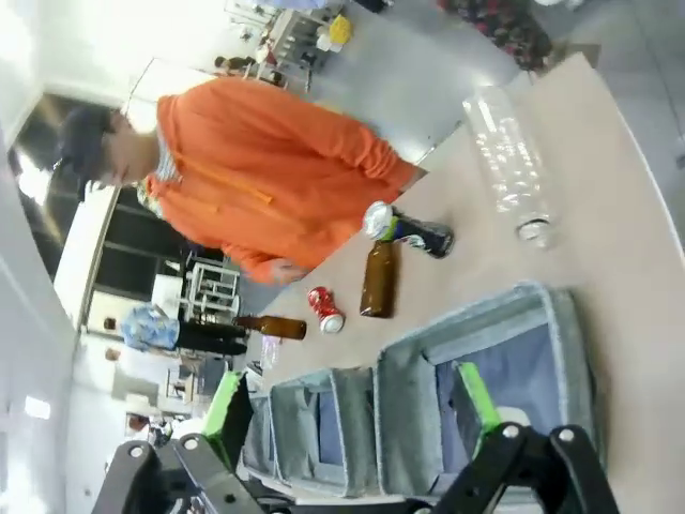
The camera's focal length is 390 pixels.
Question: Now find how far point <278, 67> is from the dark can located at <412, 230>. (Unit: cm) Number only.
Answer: 540.7

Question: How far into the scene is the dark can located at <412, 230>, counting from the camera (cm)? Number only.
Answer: 54.4

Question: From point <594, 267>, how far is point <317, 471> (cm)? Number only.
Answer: 67.3

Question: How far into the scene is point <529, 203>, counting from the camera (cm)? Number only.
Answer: 45.2

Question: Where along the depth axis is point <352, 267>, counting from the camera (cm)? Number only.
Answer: 84.2

